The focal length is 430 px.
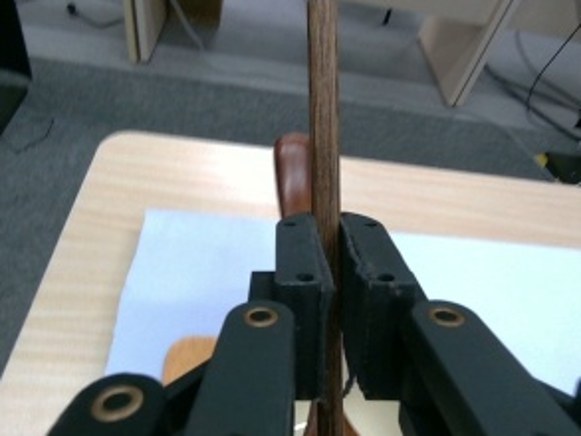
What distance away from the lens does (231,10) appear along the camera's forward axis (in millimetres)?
1914

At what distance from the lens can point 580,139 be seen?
169.5cm

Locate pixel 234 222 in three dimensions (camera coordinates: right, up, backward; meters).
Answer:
(-0.038, -0.003, -0.294)

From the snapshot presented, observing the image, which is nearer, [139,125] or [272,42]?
[139,125]

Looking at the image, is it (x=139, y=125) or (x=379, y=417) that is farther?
(x=139, y=125)

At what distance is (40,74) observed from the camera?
4.586 feet

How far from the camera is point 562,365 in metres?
0.26

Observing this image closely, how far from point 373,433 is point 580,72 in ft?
7.79

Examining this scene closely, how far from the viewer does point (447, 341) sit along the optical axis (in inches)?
2.49

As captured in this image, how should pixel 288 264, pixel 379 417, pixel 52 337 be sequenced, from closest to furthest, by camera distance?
pixel 288 264
pixel 379 417
pixel 52 337

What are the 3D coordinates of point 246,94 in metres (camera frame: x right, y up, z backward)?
(-0.155, 0.441, -1.529)

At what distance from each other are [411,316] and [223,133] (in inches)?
52.80

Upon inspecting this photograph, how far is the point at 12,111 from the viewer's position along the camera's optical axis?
1.25 meters

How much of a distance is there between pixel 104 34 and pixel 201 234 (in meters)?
1.64

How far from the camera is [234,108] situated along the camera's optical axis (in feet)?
4.79

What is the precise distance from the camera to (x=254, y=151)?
37.1cm

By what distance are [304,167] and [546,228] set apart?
29.1 centimetres

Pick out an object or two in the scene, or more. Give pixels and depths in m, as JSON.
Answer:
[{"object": "stick", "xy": [324, 119], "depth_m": 0.108}]
